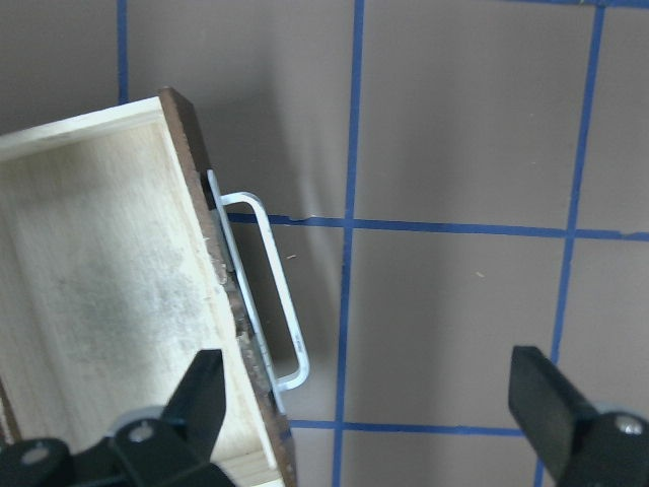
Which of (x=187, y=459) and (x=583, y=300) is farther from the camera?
(x=583, y=300)

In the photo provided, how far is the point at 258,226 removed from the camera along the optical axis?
0.507 m

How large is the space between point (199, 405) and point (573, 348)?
0.517 m

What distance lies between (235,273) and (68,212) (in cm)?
15.2

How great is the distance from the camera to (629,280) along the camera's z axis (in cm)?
51.5

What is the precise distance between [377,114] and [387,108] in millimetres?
12

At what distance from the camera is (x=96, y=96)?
1.591 ft

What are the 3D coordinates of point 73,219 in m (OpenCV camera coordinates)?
(-0.211, -0.018, 0.386)

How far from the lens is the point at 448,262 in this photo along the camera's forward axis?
512mm

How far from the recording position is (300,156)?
49.4cm

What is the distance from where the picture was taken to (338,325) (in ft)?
1.723

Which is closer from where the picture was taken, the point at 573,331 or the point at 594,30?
the point at 594,30

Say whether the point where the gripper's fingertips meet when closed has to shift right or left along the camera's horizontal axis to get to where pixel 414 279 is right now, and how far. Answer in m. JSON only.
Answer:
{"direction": "right", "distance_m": 0.078}

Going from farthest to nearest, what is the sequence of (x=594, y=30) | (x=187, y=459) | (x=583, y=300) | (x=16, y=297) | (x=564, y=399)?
(x=583, y=300), (x=594, y=30), (x=16, y=297), (x=564, y=399), (x=187, y=459)

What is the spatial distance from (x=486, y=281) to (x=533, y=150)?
146mm

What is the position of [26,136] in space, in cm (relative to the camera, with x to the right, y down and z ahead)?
(-21.4, -7.4, 33.1)

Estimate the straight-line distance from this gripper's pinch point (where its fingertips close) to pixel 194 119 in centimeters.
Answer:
28.4

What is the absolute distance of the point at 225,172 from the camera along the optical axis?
0.498 m

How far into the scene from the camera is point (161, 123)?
1.247 ft

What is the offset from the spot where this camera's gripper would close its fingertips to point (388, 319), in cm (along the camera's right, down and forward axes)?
(5.1, 4.7, 36.4)

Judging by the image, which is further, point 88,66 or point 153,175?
point 88,66

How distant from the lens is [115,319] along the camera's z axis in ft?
1.313

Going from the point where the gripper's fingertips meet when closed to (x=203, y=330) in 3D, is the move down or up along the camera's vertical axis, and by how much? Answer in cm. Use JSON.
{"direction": "down", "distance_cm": 3.7}

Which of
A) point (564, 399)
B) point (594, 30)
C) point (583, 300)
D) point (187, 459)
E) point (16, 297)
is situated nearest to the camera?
point (187, 459)

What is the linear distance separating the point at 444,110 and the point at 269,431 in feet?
1.137

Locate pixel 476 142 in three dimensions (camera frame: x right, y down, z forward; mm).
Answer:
(149, -103, 491)

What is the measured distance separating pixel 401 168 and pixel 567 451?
408 mm
